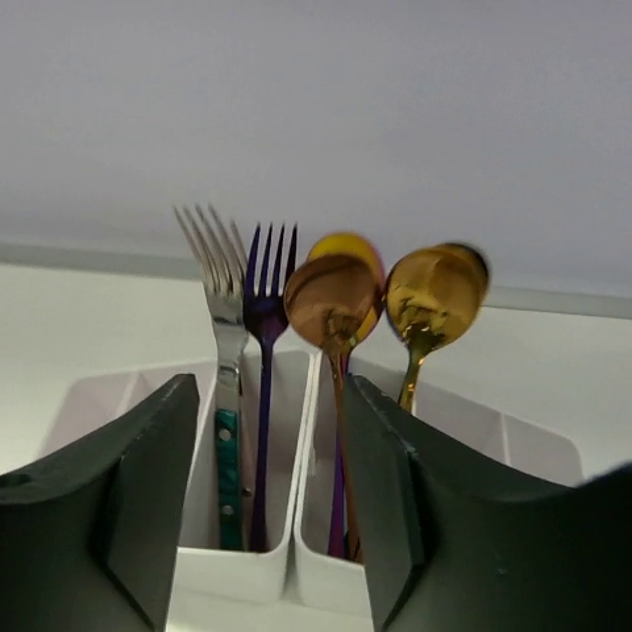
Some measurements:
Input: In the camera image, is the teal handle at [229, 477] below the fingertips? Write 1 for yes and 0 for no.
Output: 1
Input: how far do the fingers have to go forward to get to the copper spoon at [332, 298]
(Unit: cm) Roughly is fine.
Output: around 6 cm
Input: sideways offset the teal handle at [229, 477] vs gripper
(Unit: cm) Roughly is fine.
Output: 2 cm to the left
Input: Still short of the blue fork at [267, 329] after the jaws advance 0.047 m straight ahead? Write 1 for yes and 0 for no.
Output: 1
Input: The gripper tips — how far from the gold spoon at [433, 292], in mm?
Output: around 97 mm
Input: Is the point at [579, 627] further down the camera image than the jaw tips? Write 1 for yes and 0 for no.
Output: 1
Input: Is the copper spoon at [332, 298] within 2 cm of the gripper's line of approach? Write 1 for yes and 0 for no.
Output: 0
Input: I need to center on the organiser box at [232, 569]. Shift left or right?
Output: left
